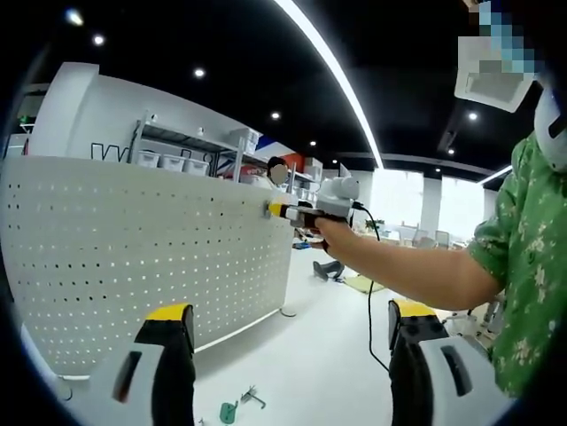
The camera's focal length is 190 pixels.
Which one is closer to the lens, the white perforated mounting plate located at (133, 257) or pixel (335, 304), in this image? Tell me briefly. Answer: The white perforated mounting plate located at (133, 257) is closer.
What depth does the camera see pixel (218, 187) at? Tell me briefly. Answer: About 0.320 m from the camera.
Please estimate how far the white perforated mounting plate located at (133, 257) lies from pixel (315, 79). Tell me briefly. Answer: They're about 2.921 m apart.
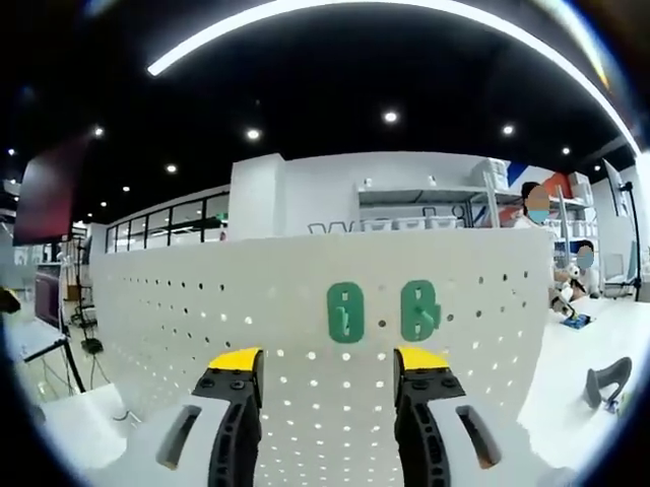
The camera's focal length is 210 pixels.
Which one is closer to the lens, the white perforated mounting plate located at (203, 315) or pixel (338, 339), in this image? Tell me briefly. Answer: Pixel (338, 339) is closer.
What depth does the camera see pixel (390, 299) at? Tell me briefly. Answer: About 0.141 m from the camera.
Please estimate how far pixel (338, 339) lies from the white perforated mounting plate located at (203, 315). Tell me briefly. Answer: They're about 0.125 m apart.
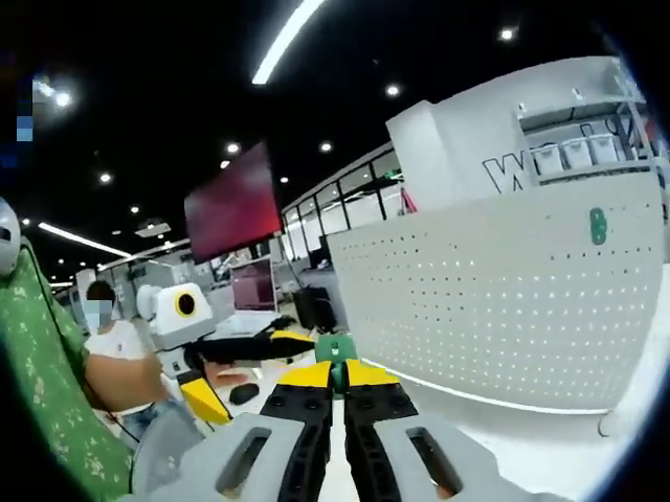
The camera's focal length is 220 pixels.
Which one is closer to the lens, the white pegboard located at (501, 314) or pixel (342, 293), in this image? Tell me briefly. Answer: The white pegboard located at (501, 314) is closer.
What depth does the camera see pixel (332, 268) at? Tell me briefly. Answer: About 2.718 m from the camera.
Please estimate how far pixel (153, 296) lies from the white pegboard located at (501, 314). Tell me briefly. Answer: They're about 0.454 m apart.
